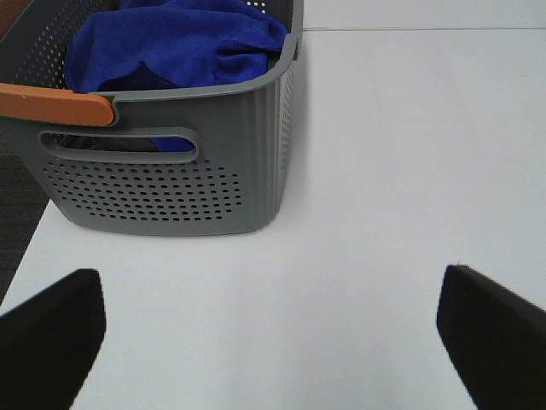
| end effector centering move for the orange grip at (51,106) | Left: 14.3cm; up: 2.2cm |
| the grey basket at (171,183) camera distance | 35.5cm |
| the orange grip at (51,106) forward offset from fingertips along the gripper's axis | 18.3cm |
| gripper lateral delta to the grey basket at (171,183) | Left: 8.0cm |
